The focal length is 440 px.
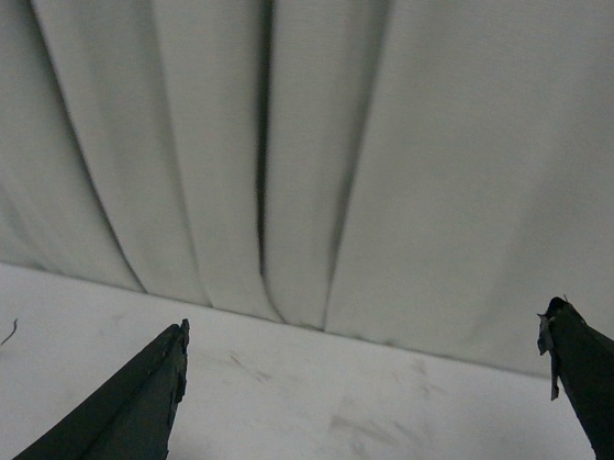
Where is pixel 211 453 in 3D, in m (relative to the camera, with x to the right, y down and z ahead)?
(-0.082, 0.192, 0.373)

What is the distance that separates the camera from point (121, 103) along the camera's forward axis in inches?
12.92

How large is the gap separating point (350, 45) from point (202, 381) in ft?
1.102

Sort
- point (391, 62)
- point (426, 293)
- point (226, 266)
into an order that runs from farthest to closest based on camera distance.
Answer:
point (226, 266)
point (426, 293)
point (391, 62)

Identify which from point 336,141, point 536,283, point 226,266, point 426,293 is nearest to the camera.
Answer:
point 336,141

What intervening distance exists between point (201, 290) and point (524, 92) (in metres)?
0.360

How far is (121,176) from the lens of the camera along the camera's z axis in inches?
14.66

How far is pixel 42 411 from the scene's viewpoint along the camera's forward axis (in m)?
0.398

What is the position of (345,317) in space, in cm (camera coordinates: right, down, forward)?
(3.9, 8.9, 44.3)

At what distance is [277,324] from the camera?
19.33 inches

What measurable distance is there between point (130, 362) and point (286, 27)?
22.5 centimetres

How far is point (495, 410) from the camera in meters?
0.413

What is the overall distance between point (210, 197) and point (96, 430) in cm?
29.1

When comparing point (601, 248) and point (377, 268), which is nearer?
point (601, 248)

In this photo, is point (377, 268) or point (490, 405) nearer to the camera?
point (377, 268)

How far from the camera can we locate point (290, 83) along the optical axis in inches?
10.91

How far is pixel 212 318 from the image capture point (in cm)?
49.6

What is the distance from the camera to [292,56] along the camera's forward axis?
0.265 metres

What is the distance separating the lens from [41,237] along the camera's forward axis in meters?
0.470

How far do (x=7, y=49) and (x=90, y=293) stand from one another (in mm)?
297

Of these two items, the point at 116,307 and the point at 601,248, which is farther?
the point at 116,307

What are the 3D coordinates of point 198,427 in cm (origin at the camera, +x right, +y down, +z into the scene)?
(-9.8, 17.8, 39.2)

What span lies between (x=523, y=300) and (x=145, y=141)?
0.338m
